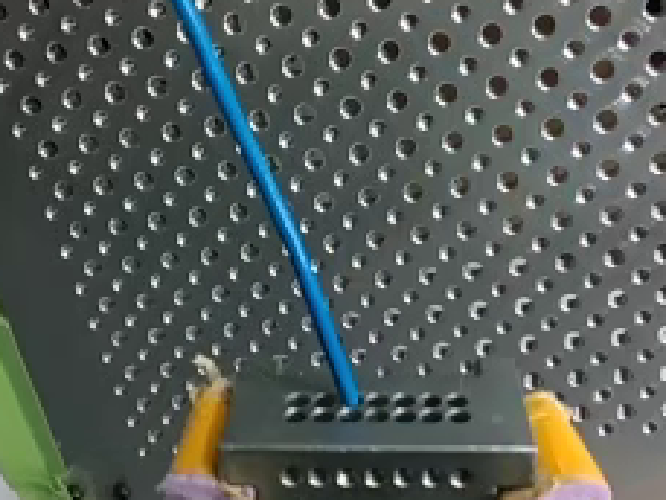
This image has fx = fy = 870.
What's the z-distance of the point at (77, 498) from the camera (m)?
Around 0.496m.

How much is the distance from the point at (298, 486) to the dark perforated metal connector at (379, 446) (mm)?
The distance is about 13mm.

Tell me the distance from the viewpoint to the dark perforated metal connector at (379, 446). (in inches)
4.4in.

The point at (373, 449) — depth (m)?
It's roughly 0.111m from the lens.

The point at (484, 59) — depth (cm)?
Its depth is about 34.3cm.

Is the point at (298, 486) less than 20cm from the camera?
Yes

